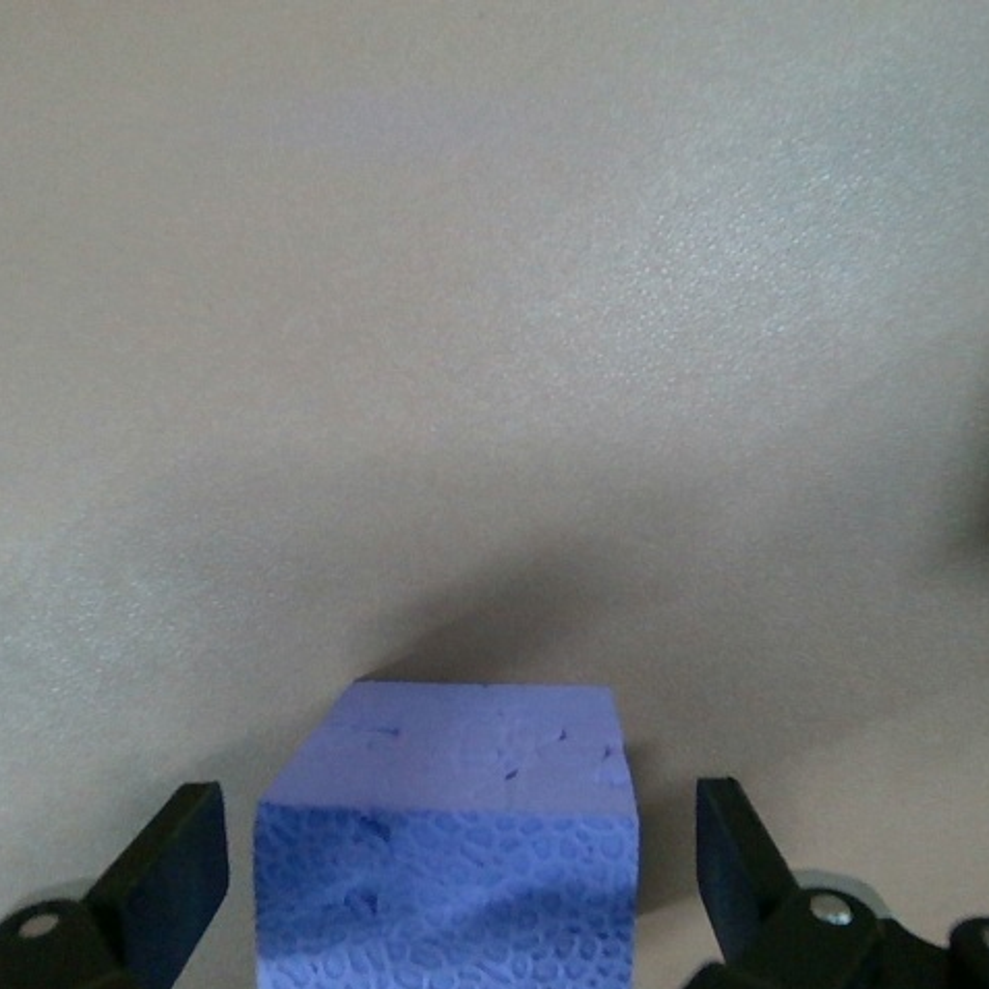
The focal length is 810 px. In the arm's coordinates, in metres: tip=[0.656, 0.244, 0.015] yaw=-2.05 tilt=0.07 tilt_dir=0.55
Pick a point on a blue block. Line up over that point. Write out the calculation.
Blue block: at (448, 834)
Where the gripper would land: (462, 793)
Offset right in the image ≈ 0.003 m
Offset up in the image ≈ 0.013 m, ignoring height (the point only appears below the landing spot because of the viewpoint)
Image right, in the arm's axes = (cos(yaw), sin(yaw)) = (cos(-2.05), sin(-2.05)) = (-0.461, -0.887)
Image up, in the arm's axes = (-sin(yaw), cos(yaw)) = (0.887, -0.461)
Move = offset right × image right + offset up × image up = 0.003 × (-0.461, -0.887) + 0.013 × (0.887, -0.461) = (0.010, -0.009) m
Target = tip + move = (0.656, 0.244) + (0.010, -0.009) = (0.666, 0.235) m
Length of the move = √(0.010² + (-0.009)²) = 0.013 m
Already lined up (within 0.02 m)? 0.013 < 0.02, so yes
